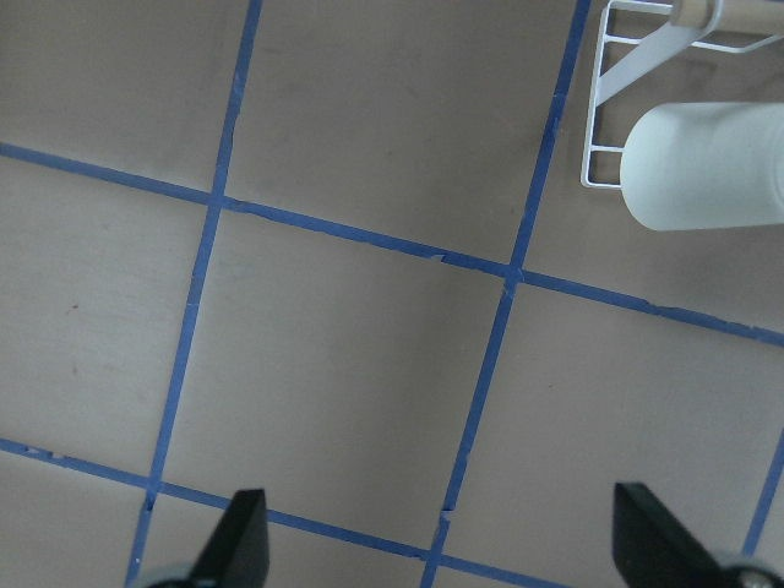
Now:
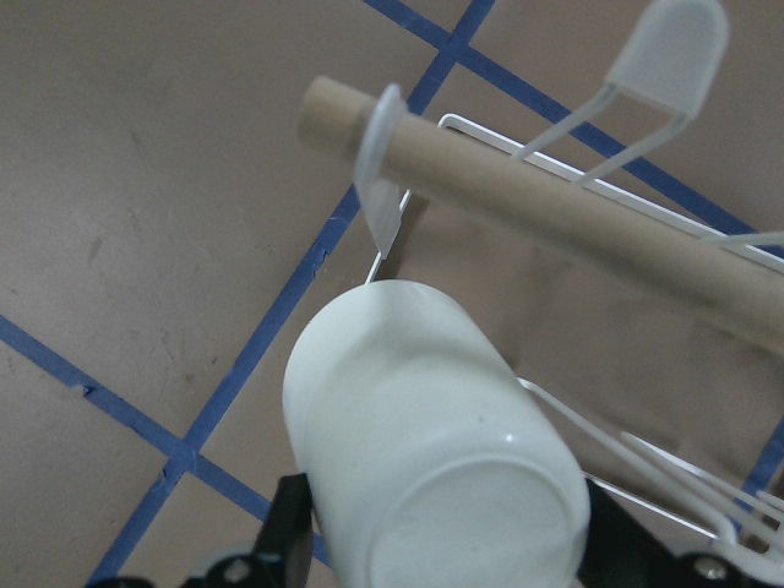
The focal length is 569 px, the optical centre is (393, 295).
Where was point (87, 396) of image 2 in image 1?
[443, 260]
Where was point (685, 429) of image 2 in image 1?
out of view
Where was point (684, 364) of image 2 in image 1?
out of view
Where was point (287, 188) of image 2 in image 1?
[521, 87]
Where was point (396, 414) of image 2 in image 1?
[732, 139]
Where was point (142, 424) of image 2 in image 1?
[482, 264]
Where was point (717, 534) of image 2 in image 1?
out of view
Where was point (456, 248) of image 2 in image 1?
[640, 85]
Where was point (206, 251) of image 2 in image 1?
[484, 146]
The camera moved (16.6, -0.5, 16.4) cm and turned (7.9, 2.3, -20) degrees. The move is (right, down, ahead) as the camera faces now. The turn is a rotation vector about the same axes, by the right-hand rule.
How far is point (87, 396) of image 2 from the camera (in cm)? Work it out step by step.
In image 1: (443, 260)
Lens distortion: small
Corrected for the turn = (443, 260) rotated by (-7.9, -2.3, 20) degrees = (416, 352)
Shift in x = 416 - 87 = 329 px
Pixels from centre = 416 - 393 = 23 px
Depth = (focal length * move right - pixels from centre * move ahead) / shift = (569 * 16.6 - 23 * 16.4) / 329 = (9445.4 - 377.2) / 329 = 9068.2 / 329 = 27.6 cm
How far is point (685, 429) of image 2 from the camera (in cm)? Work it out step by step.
In image 1: out of view, so can't triangulate
Estimated depth ≈ 26.9 cm
